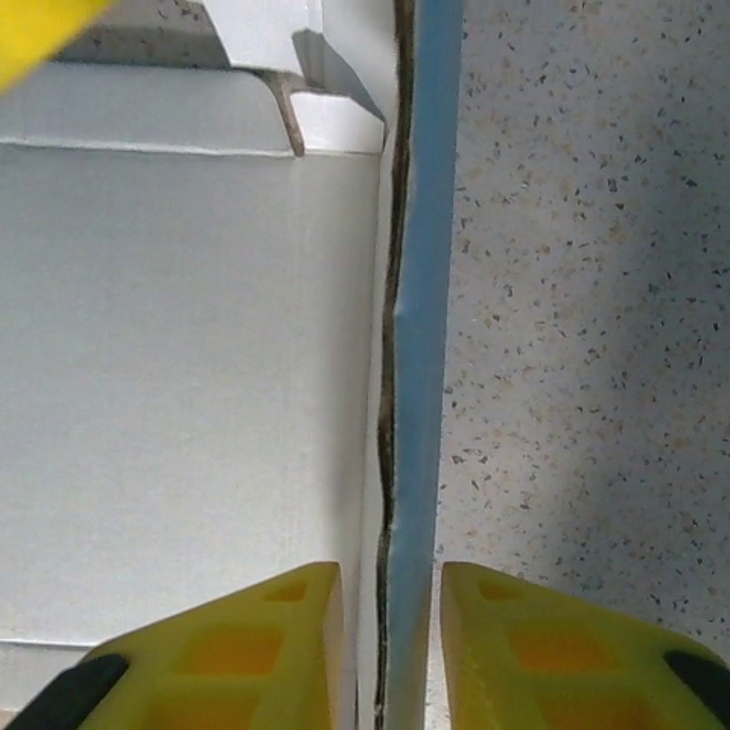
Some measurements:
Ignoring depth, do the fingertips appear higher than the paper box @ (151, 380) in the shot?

no

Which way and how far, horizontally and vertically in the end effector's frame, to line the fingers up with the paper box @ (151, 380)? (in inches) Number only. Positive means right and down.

[-3.4, 1.1]

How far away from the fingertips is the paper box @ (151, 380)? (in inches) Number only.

6.2

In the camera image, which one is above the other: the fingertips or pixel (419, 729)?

the fingertips

